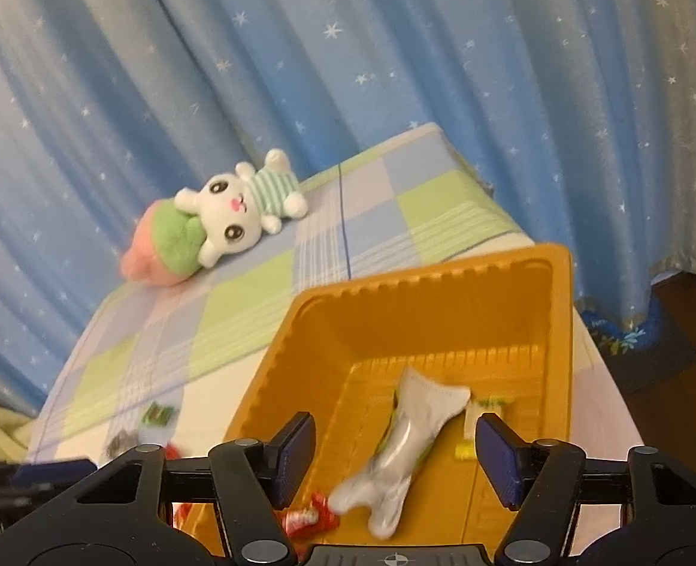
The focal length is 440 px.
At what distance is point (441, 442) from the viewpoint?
27.1 cm

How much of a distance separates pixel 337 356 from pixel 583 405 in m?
0.195

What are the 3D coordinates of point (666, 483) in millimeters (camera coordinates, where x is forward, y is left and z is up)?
(65, -62, -39)

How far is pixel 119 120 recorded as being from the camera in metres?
0.812

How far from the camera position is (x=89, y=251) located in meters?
0.935

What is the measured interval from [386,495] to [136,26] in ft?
2.590

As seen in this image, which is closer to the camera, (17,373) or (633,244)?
(633,244)

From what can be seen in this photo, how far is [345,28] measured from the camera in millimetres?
681

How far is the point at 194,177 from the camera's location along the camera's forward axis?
80.3 cm

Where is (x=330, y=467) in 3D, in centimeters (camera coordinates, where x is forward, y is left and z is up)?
(30.0, 1.4, -13.0)

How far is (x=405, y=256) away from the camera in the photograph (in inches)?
17.74

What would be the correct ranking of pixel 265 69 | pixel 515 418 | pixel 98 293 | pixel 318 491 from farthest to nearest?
pixel 98 293 → pixel 265 69 → pixel 318 491 → pixel 515 418

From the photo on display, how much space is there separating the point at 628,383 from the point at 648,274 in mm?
346

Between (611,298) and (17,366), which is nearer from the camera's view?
(611,298)

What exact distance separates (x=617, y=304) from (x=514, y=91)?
23.65 inches

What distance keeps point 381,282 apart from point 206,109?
1.979ft

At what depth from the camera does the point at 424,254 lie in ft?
1.434

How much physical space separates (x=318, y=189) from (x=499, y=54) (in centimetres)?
43.9

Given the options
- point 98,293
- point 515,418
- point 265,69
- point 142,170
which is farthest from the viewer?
point 98,293

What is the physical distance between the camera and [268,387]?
310mm

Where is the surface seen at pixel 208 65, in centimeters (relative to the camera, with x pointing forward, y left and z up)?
(71.7, 25.8, 39.1)

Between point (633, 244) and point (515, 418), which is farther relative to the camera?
point (633, 244)

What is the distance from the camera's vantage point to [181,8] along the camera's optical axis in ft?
2.126
